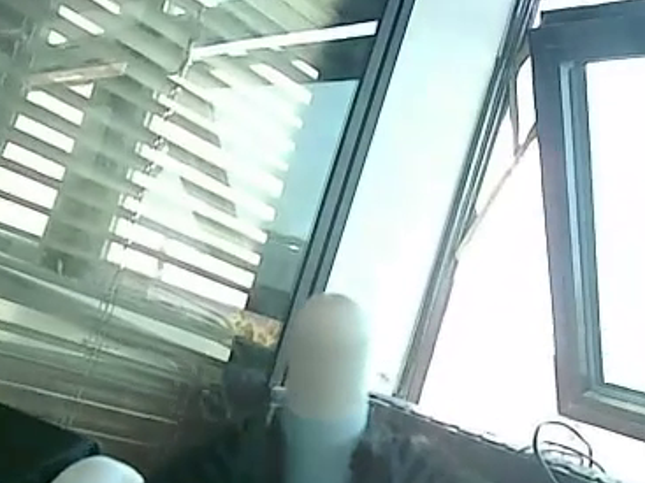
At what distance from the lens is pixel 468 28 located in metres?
0.80

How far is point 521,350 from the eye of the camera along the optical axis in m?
0.90

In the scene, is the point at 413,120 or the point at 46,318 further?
the point at 413,120

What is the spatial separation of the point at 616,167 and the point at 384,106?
0.29 meters

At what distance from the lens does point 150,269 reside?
67.6 centimetres

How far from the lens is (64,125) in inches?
24.71

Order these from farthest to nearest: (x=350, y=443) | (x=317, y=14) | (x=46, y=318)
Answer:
(x=317, y=14) > (x=46, y=318) > (x=350, y=443)

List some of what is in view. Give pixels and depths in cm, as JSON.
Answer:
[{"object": "pen", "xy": [317, 454], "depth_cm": 12.0}]

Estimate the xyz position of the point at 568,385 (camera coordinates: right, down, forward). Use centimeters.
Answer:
(29.0, 17.0, 91.4)

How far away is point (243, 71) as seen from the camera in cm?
71.1

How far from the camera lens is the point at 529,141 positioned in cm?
85.8

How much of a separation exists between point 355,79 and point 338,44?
40 mm

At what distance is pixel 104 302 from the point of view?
25.87 inches

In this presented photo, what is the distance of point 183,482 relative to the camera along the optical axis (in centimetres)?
10.8

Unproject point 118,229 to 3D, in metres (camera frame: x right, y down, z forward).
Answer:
(-0.166, -0.010, 0.658)

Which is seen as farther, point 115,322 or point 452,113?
point 452,113

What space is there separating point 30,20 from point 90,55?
0.05 m

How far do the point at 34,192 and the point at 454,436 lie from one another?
36.2 centimetres
